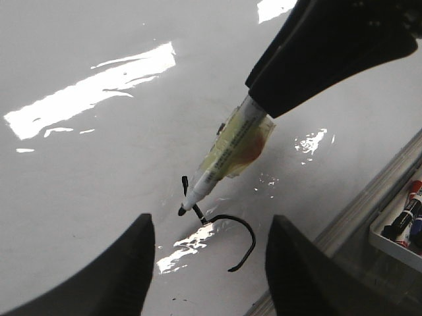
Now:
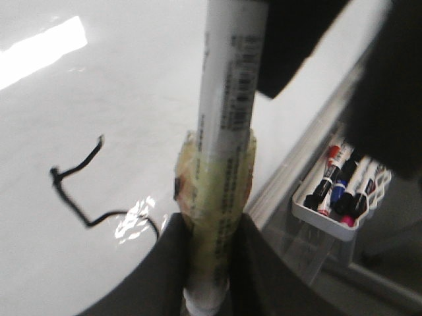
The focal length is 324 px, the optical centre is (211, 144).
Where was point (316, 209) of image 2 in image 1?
[395, 240]
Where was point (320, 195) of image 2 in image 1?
[399, 227]
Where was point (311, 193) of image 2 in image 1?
[390, 224]
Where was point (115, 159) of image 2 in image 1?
hidden
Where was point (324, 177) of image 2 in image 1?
[404, 210]
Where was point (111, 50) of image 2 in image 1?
[227, 90]
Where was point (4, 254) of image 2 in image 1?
hidden
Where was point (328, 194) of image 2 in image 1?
[408, 227]
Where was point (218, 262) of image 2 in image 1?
moved
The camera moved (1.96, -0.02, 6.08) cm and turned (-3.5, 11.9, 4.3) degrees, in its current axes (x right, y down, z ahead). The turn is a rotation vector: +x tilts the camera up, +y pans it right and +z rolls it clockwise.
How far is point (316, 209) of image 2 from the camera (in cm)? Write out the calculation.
In image 1: (395, 240)
Lens distortion: small
Without the rotation = (395, 240) rotated by (3.5, -11.9, -4.3) degrees = (318, 201)
Shift in y = 201 - 209 = -8 px, too small to triangulate
Depth by eye ≈ 43.0 cm
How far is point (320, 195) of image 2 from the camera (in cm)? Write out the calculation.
In image 1: (399, 227)
Lens distortion: small
Without the rotation = (399, 227) rotated by (3.5, -11.9, -4.3) degrees = (320, 189)
Shift in y = 189 - 195 = -6 px, too small to triangulate
Depth by eye ≈ 44.0 cm
